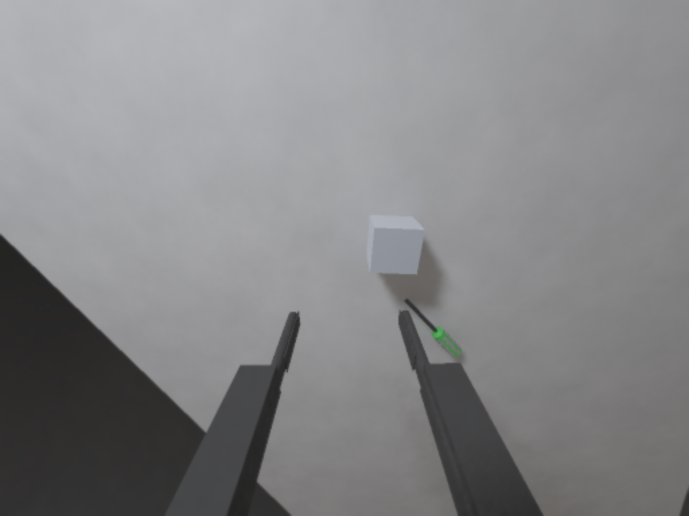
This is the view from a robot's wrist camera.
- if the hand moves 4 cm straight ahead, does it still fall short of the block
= yes
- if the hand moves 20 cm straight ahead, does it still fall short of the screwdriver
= no
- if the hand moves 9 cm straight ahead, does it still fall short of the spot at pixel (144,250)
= yes
